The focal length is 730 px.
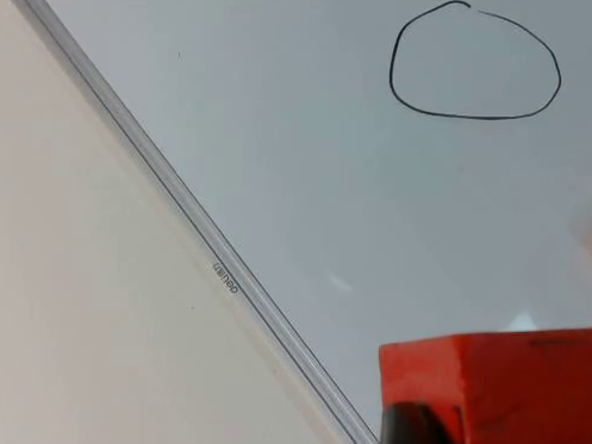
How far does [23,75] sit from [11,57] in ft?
0.058

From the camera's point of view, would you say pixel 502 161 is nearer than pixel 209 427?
No

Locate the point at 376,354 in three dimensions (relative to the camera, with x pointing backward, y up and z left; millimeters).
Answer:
(-398, -73, -45)

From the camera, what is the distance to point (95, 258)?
43.5 centimetres

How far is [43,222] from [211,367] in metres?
0.139

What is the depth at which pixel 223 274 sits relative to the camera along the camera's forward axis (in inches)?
16.73

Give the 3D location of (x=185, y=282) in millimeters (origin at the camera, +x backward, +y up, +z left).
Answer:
(-426, -35, 64)

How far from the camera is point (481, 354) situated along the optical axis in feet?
0.353

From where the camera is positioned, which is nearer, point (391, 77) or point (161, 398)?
point (161, 398)

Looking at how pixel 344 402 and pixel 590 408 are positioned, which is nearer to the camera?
pixel 590 408

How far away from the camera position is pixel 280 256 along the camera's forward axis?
426 mm

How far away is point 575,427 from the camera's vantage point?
0.339 feet

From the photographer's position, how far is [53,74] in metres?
0.493

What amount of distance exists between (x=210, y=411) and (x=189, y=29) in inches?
10.05

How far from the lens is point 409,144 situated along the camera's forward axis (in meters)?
0.451

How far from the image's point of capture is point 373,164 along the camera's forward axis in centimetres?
44.7

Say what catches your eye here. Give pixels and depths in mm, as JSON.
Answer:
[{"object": "red cube", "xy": [558, 412], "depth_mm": 104}, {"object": "circle", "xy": [474, 61], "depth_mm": 474}]

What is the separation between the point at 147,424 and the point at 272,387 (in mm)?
69
